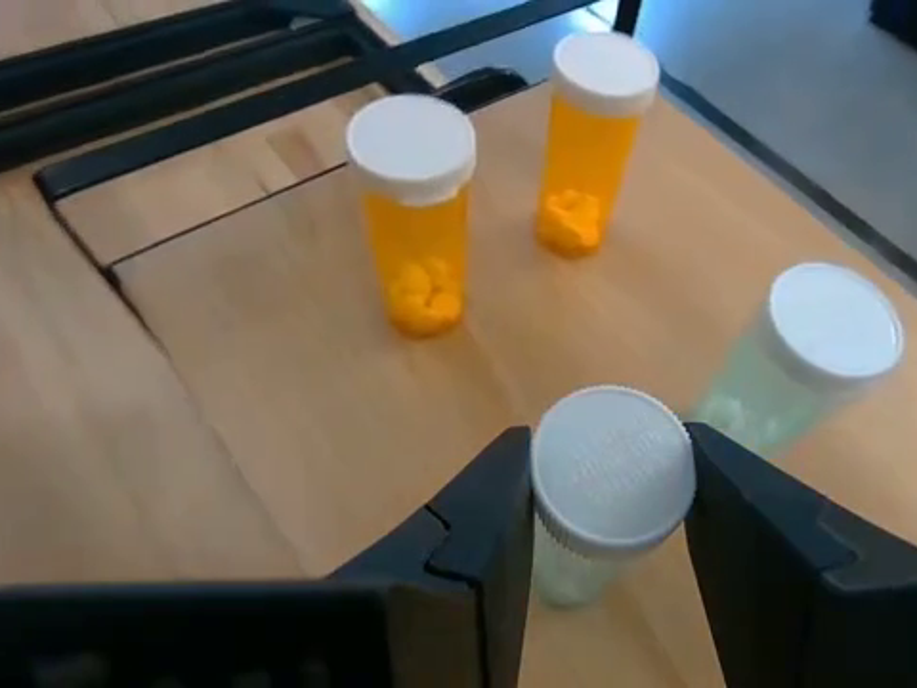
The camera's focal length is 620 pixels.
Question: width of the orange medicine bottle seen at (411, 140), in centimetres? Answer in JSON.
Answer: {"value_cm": 2.3}

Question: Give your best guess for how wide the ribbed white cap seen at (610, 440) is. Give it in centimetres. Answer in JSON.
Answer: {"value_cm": 2.4}

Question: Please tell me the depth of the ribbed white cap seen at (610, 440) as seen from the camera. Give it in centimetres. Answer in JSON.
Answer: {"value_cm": 9.3}

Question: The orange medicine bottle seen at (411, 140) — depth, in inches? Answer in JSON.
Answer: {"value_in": 5.0}

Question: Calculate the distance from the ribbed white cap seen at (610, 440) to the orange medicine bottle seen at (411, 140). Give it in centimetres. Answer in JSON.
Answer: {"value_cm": 7.6}

